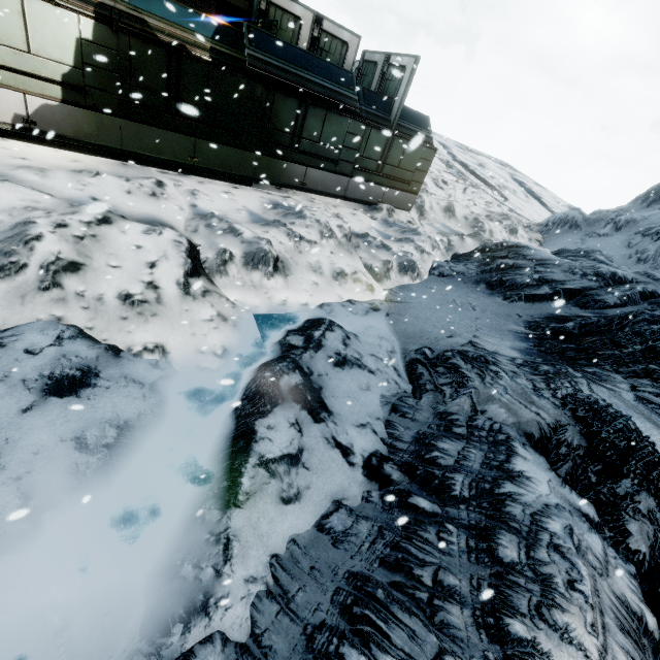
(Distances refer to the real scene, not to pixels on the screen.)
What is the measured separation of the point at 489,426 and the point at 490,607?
2454 mm

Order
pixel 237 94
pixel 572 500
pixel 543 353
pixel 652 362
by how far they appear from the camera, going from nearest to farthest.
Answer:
pixel 572 500, pixel 652 362, pixel 543 353, pixel 237 94

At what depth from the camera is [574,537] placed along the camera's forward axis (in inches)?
122

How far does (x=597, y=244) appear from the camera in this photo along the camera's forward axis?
20078 millimetres

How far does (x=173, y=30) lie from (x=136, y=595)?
11.4m

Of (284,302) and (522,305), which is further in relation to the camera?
(522,305)

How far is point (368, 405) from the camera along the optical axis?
5.54 m

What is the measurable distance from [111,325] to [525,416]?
20.8 feet

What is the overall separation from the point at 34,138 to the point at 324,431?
980 cm

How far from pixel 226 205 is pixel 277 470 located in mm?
7648

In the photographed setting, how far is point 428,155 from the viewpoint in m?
13.2

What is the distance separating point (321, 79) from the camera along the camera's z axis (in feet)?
31.8

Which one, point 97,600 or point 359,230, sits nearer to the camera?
point 97,600

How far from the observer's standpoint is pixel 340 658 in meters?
2.44

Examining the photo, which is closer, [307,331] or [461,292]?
[307,331]

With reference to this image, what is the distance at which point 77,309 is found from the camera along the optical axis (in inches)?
192

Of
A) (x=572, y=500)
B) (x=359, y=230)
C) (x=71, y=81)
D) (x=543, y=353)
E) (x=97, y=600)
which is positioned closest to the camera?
(x=97, y=600)

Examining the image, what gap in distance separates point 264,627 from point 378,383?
12.9 feet

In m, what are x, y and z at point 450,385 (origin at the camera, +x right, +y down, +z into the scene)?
(2.11, 0.97, 5.79)

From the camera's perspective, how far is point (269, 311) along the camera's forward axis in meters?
7.05

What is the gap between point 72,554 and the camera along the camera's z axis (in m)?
3.11

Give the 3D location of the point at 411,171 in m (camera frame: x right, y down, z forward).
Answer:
(3.31, -6.39, 13.31)

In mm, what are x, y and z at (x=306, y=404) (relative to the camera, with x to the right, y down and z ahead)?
(-326, 1051, 4641)
